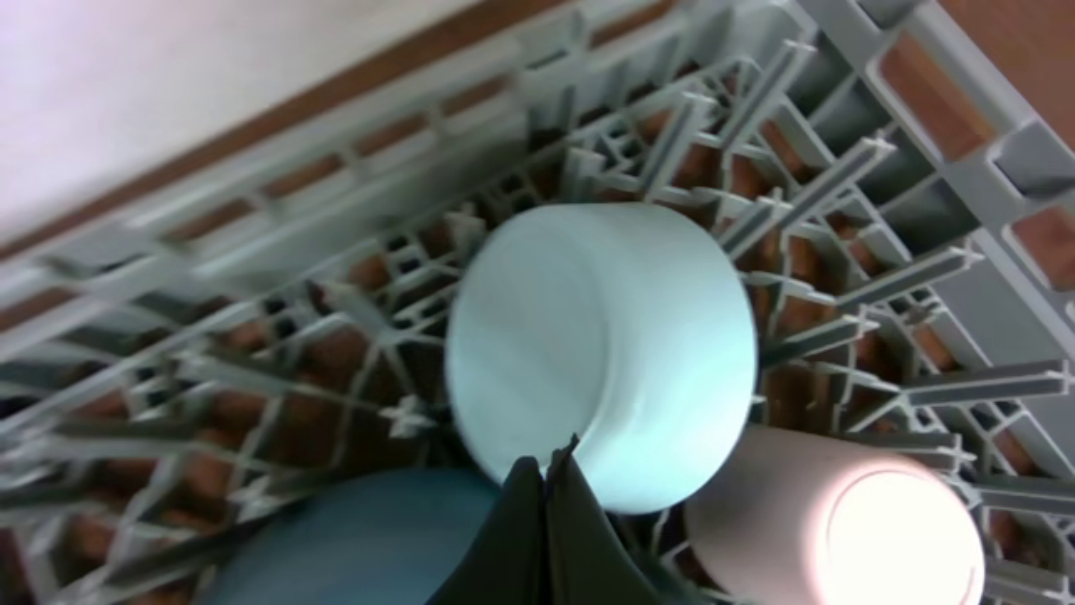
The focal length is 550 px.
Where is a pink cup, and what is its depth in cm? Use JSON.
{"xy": [830, 526], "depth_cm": 16.1}
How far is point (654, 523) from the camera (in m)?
0.249
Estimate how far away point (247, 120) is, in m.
0.311
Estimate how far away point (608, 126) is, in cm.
30.4
